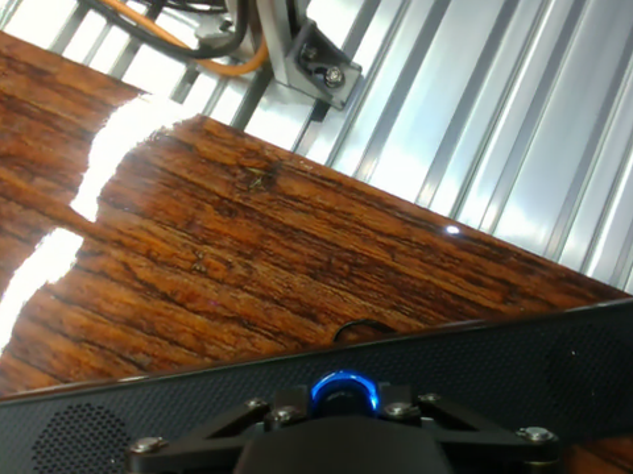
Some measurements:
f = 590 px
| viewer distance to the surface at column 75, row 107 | 36.4 cm |
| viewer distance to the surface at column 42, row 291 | 34.3 cm |
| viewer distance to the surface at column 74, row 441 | 26.4 cm |
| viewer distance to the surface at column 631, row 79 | 36.1 cm |
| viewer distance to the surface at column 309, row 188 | 35.0 cm |
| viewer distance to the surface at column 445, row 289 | 33.5 cm |
